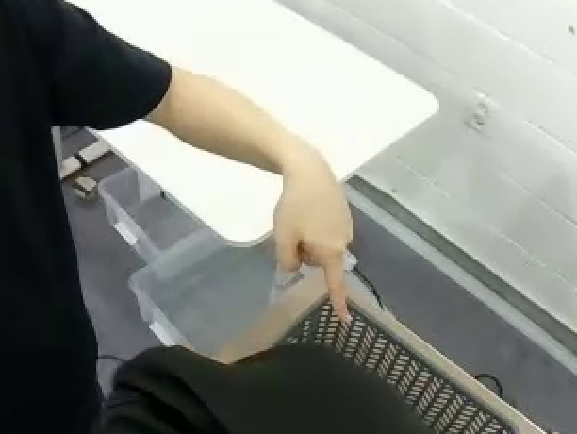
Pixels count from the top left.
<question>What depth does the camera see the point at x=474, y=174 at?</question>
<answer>~201.3 cm</answer>
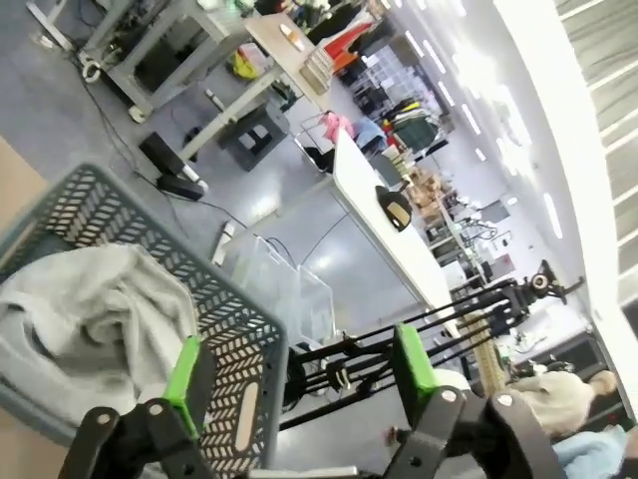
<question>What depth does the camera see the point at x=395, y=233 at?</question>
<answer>~171.8 cm</answer>
